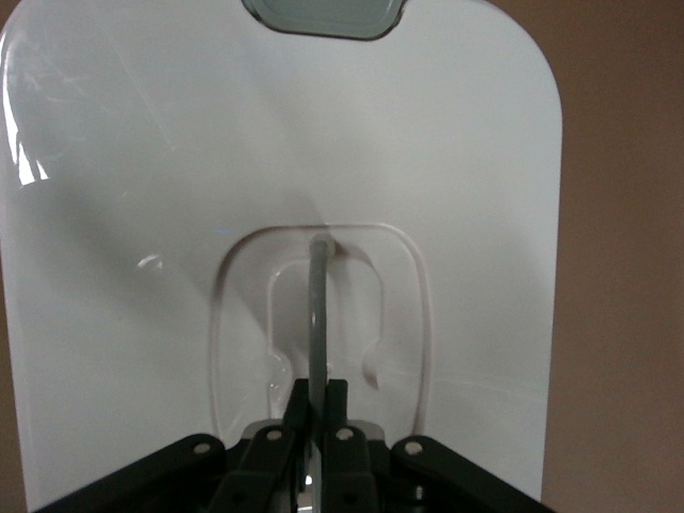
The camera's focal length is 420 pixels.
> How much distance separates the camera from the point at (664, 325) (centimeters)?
44 cm
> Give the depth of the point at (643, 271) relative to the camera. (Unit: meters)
0.42 m
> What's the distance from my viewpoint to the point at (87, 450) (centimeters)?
16 cm
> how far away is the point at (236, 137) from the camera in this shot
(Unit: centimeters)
16 cm
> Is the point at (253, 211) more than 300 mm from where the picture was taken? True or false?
false
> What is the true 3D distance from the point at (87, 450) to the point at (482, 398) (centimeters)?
17 cm
